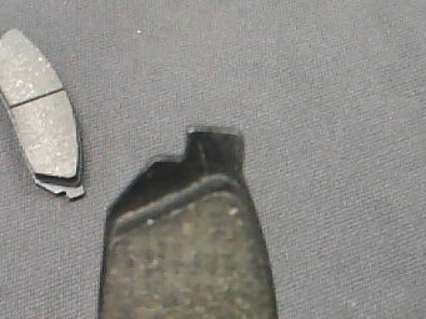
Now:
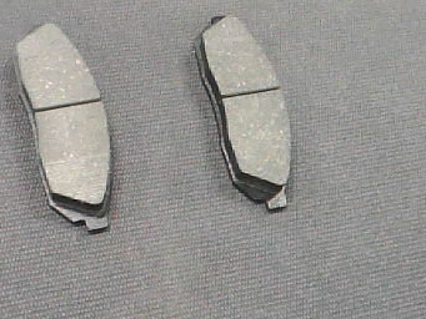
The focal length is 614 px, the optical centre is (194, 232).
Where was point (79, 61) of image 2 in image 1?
[41, 58]
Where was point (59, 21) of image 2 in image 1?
[21, 25]
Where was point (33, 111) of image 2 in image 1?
[9, 107]
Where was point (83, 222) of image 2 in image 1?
[64, 193]
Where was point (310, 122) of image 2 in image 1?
[245, 78]
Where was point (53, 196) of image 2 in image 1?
[36, 175]
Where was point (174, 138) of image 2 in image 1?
[130, 111]
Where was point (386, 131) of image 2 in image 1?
[312, 76]
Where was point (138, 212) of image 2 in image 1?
[108, 178]
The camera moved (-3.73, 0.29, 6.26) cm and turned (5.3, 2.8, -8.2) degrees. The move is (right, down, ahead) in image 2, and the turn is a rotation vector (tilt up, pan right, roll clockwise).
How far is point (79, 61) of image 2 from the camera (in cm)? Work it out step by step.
Same point in image 1: (41, 58)
Lens distortion: small
With the camera's turn undone = (41, 58) rotated by (-5.3, -2.8, 8.2) degrees = (35, 94)
Parallax in x = 35 - 79 = -44 px
Pixels from centre = 35 - 194 = -159 px
Depth = (focal length · move right - pixels from centre · move ahead) / parallax = (614 · (-3.73) - (-159) · 6.26) / (-44) = (-2290.22 - (-995.34)) / (-44) = -1294.88 / (-44) = 29.4 cm
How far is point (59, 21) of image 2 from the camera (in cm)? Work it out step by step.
Same point in image 1: (21, 25)
Lens distortion: small
With the camera's turn undone = (21, 25) rotated by (-5.3, -2.8, 8.2) degrees = (21, 60)
Parallax in y = 60 - 21 = 39 px
Pixels from centre = 60 - 232 = -172 px
Depth = (focal length · move down - pixels from centre · move ahead) / parallax = (614 · 0.29 - (-172) · 6.26) / 39 = (178.06 - (-1076.72)) / 39 = 1254.78 / 39 = 32.2 cm
